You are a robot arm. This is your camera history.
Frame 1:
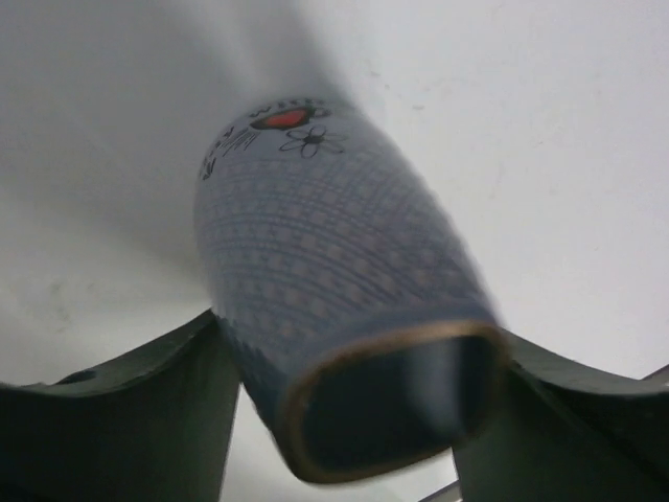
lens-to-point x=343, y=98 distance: 0.126m.
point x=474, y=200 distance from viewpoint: 0.161m.
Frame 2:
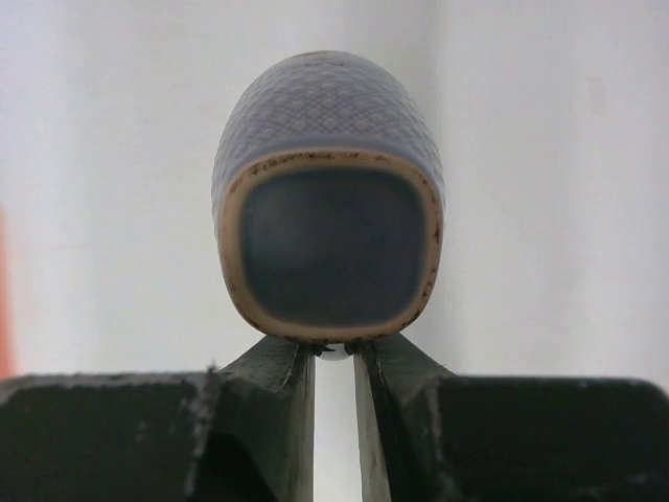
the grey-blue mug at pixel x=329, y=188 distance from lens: 0.074m.
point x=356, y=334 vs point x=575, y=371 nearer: Point x=356, y=334.
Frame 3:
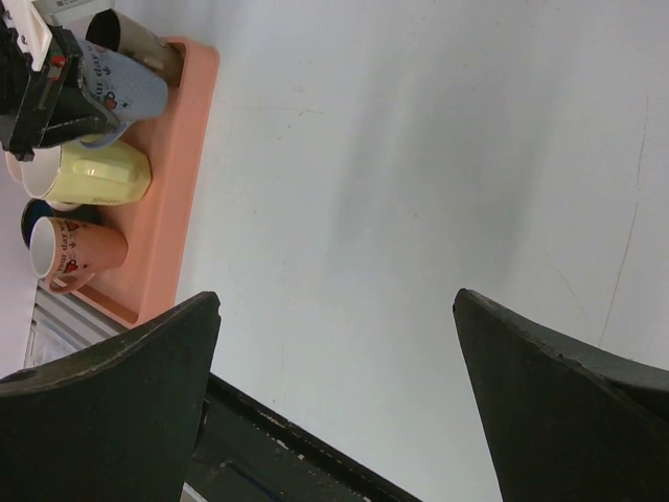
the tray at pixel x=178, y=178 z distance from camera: 0.469m.
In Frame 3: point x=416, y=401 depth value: 0.353m.
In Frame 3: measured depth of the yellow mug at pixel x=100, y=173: 0.429m.
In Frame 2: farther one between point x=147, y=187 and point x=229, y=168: Point x=147, y=187.
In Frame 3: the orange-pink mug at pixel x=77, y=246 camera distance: 0.462m.
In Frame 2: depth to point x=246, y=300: 0.080m.
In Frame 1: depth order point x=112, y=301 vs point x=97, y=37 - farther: Point x=112, y=301.
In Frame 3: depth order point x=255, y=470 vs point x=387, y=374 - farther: Point x=255, y=470.
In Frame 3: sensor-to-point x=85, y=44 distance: 0.345m.
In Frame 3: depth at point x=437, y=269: 0.344m.
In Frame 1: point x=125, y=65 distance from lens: 0.105m.
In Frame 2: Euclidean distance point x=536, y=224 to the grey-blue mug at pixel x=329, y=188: 0.239m.
